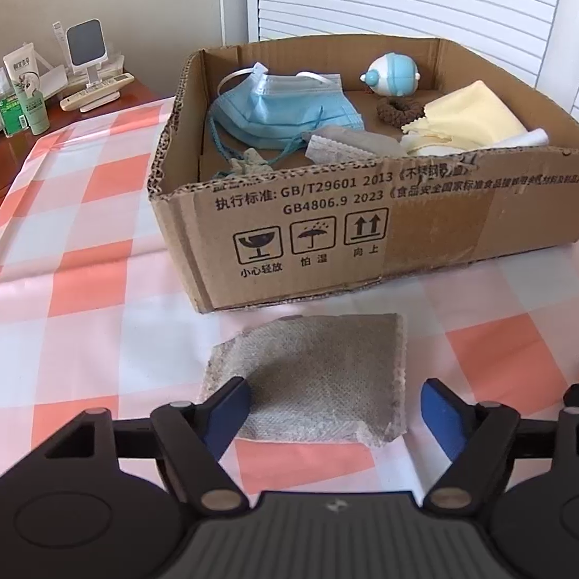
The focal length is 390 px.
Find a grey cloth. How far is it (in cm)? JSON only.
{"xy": [327, 379], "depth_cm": 15.0}
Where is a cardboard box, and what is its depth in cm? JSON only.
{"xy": [301, 230], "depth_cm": 16.6}
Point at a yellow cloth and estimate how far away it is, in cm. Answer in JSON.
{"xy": [466, 119], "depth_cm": 25.6}
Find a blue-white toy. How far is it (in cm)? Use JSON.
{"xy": [394, 75], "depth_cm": 31.5}
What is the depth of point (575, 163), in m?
0.174
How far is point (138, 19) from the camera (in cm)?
64.3
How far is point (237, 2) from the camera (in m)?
0.745
